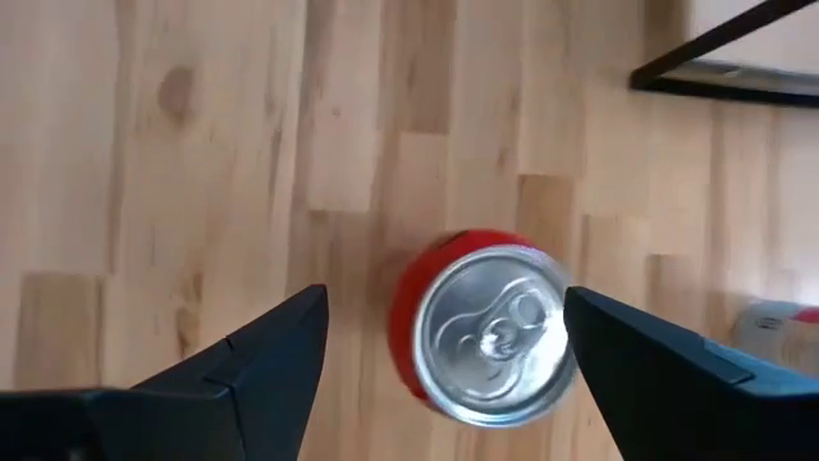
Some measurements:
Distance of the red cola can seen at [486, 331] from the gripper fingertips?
19 millimetres
